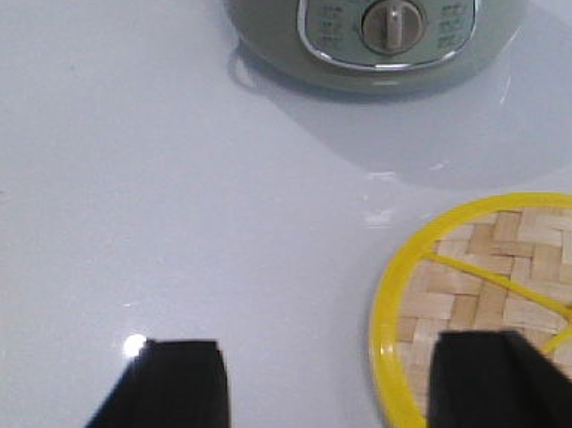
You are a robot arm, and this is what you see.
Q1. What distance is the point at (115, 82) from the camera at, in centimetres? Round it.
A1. 58

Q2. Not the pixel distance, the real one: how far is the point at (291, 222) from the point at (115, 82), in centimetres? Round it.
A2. 20

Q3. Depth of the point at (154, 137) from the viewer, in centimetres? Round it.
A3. 54

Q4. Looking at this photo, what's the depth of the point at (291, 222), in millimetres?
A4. 486

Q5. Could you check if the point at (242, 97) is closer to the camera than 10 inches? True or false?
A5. False.

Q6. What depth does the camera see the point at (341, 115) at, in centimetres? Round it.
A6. 55

